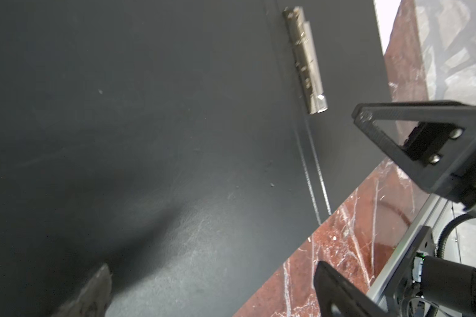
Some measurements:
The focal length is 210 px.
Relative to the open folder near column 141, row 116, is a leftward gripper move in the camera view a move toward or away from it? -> toward
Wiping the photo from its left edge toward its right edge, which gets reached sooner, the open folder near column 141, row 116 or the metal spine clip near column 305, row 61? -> the open folder
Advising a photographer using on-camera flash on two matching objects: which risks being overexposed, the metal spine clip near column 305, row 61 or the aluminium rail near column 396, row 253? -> the metal spine clip
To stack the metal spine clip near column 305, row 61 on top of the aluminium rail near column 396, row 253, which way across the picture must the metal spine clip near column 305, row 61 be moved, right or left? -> right
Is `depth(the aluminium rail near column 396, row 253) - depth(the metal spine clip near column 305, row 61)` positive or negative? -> positive
